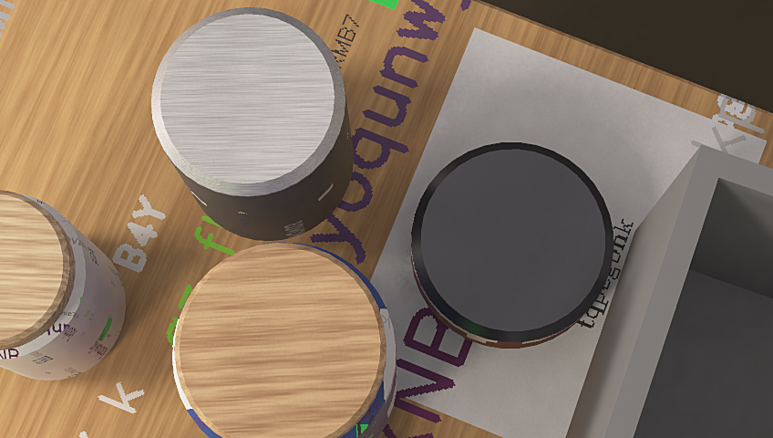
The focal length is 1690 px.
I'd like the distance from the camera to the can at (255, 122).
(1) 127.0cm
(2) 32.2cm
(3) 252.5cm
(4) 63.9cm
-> (4)
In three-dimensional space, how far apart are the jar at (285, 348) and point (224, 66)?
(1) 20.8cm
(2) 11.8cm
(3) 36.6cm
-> (2)
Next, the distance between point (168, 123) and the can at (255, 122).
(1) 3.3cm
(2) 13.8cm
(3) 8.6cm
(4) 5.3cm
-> (1)
